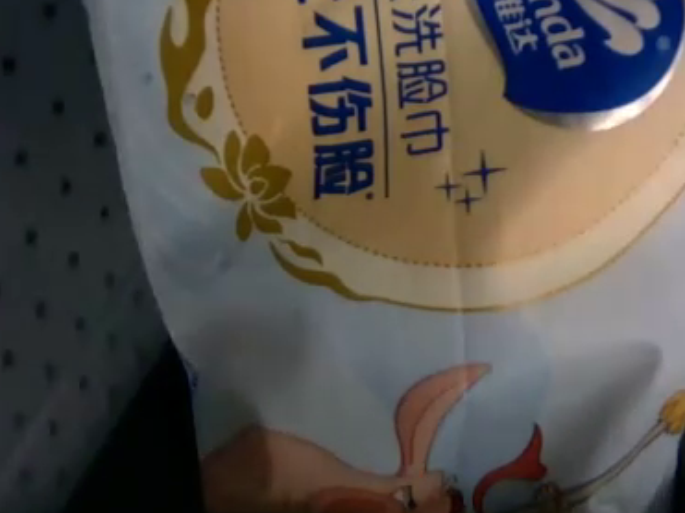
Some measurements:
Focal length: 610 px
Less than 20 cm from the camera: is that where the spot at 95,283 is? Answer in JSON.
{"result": false}
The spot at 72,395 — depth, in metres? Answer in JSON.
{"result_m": 0.317}
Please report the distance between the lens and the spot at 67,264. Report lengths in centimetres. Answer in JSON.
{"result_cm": 28.6}
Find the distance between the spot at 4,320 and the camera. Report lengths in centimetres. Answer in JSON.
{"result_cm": 27.1}
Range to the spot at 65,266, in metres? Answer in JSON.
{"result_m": 0.285}
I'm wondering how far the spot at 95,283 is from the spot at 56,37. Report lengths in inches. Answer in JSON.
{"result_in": 4.5}
